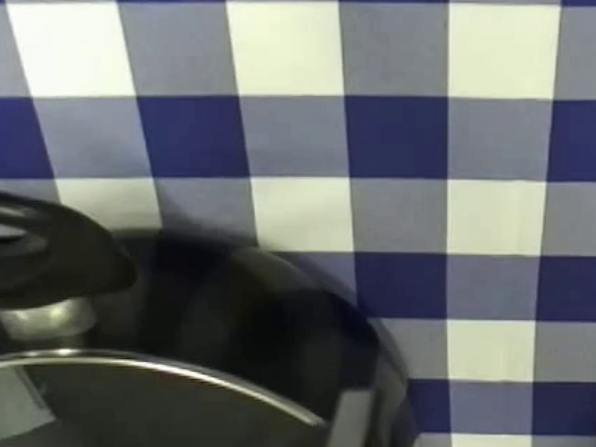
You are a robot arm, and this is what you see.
Which is further into the scene, pixel (425, 107) or pixel (418, 362)? Answer in a sentence. Answer: Of pixel (425, 107) and pixel (418, 362), the one with the larger depth is pixel (418, 362).
What's the camera depth reading for pixel (482, 139), in cm? Answer in a sentence. Answer: The distance from the camera to pixel (482, 139) is 44.3 cm.
Figure out whether pixel (31, 256) or pixel (57, 102) is nearer the camera. Answer in a sentence. Answer: Between pixel (57, 102) and pixel (31, 256), the one closer to the camera is pixel (31, 256).
